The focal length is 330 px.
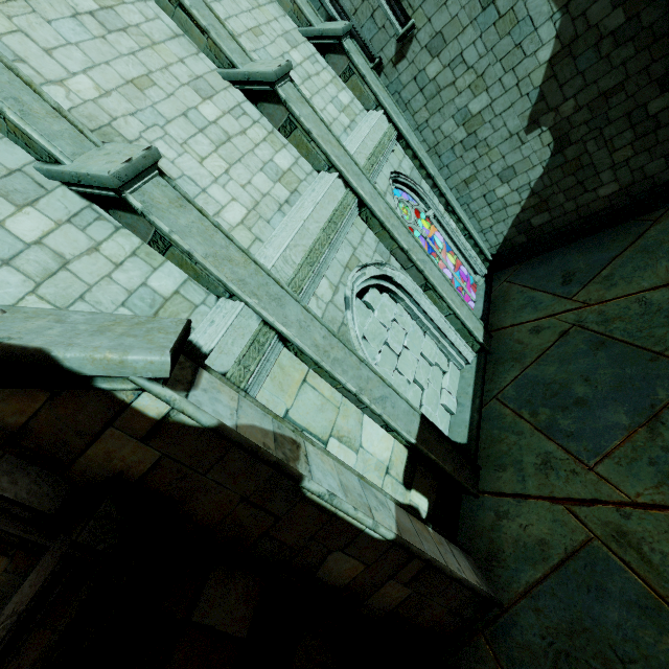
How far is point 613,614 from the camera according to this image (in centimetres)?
409

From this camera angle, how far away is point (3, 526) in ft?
8.43

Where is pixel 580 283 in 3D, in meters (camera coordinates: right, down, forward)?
(5.57, -1.15, 7.57)

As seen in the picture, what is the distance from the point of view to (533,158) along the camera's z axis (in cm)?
785

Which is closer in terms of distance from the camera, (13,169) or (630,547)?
(13,169)

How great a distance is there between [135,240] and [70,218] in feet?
1.93

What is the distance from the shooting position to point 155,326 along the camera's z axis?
2.98m

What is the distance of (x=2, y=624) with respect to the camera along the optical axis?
243 cm

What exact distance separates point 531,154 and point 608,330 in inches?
174

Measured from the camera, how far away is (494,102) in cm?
742

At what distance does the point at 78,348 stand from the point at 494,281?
32.5 feet

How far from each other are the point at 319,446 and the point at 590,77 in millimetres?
8641

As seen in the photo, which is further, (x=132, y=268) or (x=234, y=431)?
(x=132, y=268)

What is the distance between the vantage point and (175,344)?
106 inches

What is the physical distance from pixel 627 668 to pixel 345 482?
148 inches

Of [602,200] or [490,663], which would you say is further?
[602,200]

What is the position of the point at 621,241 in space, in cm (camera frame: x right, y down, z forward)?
(646, -208, 753)

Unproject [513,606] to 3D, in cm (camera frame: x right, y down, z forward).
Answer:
(256, 389, 478)

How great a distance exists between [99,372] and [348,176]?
511 cm

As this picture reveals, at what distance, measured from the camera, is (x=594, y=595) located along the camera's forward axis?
4305 millimetres

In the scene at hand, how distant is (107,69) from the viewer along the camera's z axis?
165 inches

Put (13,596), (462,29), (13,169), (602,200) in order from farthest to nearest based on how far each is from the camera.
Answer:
(602,200) > (462,29) > (13,169) > (13,596)

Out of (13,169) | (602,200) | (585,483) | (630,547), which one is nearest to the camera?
(13,169)
